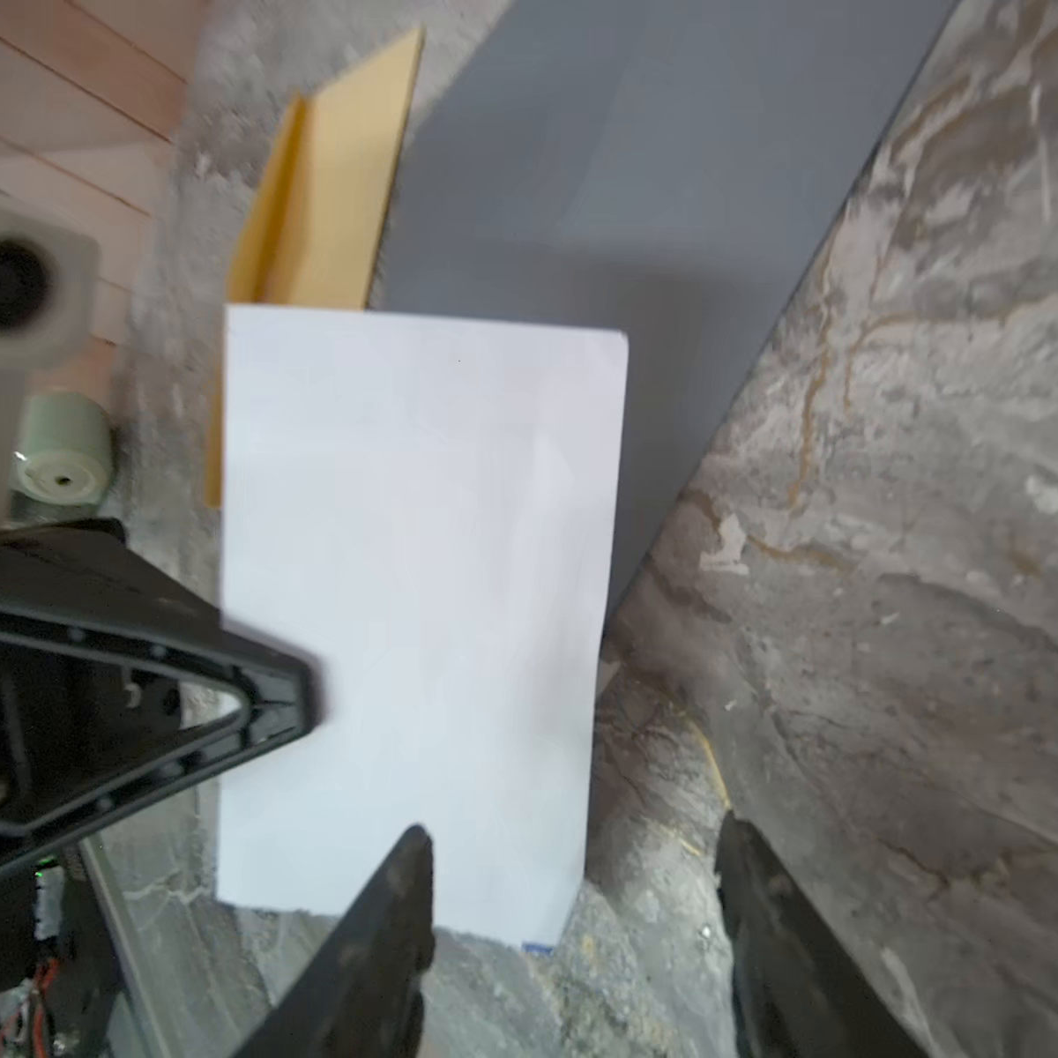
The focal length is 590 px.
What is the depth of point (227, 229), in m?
0.389
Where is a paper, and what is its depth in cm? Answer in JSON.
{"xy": [413, 593], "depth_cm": 11.6}
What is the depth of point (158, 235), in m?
0.483
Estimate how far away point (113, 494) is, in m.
0.441
